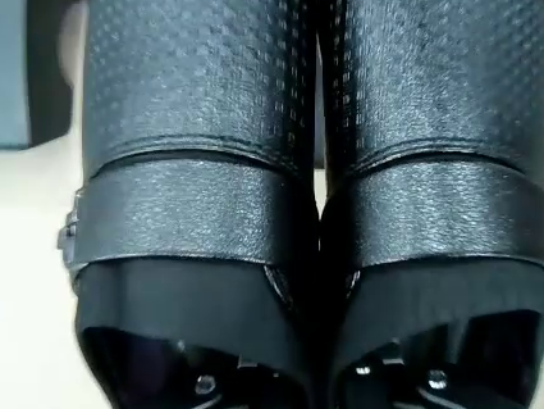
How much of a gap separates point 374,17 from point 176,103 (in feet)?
0.182

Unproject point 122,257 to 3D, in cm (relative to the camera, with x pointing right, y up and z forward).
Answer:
(-3.3, -1.2, 10.0)

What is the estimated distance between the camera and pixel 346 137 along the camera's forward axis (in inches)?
4.64

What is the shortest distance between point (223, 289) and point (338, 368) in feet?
0.106

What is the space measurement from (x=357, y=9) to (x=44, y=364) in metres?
0.434

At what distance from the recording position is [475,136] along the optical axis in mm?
103

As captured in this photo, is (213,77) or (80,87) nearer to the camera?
(213,77)

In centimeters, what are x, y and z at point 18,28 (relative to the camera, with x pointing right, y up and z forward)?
(-19.3, 12.7, 29.5)

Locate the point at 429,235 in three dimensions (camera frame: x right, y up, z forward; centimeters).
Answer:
(3.5, -0.7, 9.8)

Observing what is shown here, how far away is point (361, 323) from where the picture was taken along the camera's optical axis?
0.101 m

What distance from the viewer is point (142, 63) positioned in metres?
0.112

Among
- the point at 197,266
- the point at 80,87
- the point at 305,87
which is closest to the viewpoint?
the point at 197,266

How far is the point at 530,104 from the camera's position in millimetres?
108

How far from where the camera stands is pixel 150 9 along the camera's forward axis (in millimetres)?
113

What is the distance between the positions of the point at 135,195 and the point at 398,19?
0.255ft

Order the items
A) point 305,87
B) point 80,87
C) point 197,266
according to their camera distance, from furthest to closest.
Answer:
point 80,87, point 305,87, point 197,266

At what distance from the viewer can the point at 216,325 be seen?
0.310ft

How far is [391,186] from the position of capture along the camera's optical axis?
0.105 metres

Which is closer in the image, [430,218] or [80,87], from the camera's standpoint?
[430,218]

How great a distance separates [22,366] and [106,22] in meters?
0.415

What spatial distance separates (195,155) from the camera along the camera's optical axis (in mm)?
105

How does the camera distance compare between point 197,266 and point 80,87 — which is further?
point 80,87

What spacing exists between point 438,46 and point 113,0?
3.53 inches
